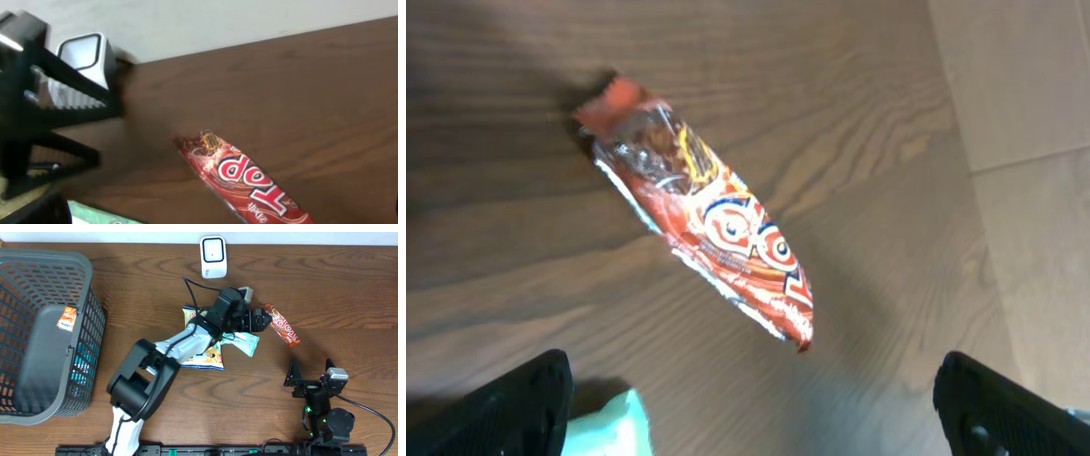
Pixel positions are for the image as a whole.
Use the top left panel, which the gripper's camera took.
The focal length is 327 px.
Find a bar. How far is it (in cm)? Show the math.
Pixel: (247, 186)
Edge pixels: (224, 203), (258, 167)
Size in pixels = sqrt((258 - 224)^2 + (203 - 167)^2) = 50 px
True size ≈ 4.5 cm
Depth = focal length * true size / size in pixels = 327 * 4.5 / 50 = 29.4 cm
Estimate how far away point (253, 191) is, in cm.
28.5
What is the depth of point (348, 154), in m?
0.32
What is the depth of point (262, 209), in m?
0.27
